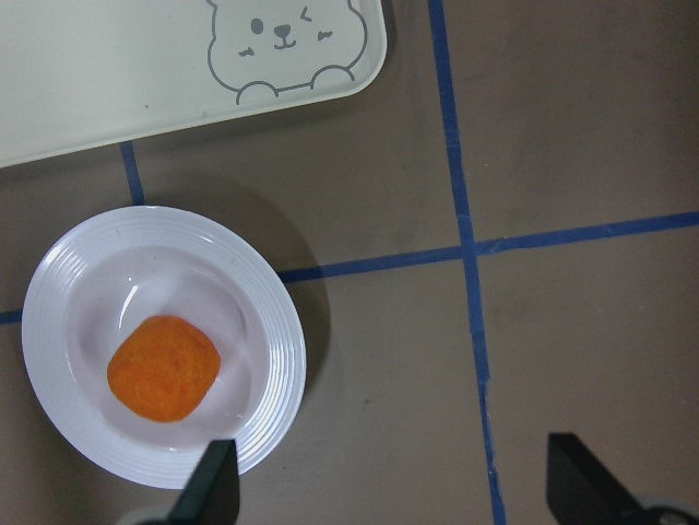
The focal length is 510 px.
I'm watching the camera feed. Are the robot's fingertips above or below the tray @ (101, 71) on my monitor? below
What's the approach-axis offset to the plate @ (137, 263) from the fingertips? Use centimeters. 22.7 centimeters
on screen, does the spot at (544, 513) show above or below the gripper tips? below
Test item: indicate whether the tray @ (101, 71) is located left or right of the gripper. left
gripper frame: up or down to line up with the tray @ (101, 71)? up
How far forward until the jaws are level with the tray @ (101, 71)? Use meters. 0.235 meters
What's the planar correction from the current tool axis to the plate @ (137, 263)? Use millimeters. left: 174 millimeters / up: 32 millimeters
